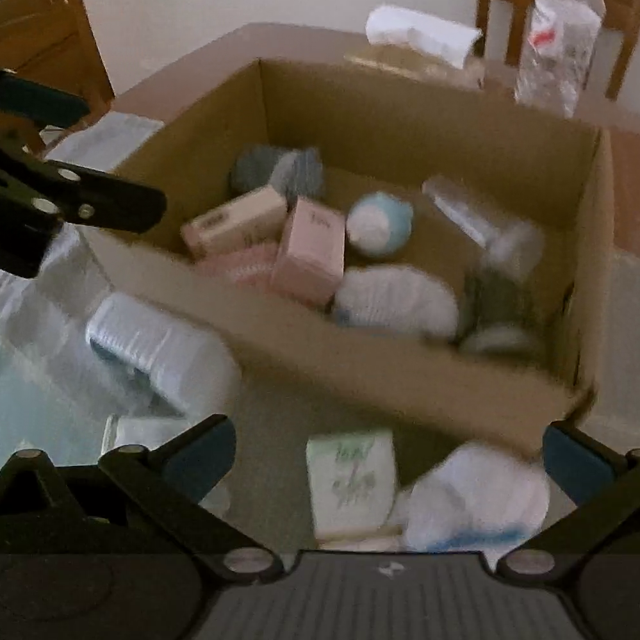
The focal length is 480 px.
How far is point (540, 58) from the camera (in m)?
0.39
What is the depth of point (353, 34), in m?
0.64
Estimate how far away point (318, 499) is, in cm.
22.8
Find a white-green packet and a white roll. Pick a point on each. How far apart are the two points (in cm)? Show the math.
White-green packet: at (351, 478), depth ≈ 23.3 cm
White roll: at (151, 347), depth ≈ 23.0 cm
Offset in the image plane ≈ 12.5 cm
Depth offset = 23.3 − 23.0 = 0.3 cm
Straight-line distance = √(offset in the image plane² + depth offset²) = √(12.5² + 0.3²) = 12.5 cm
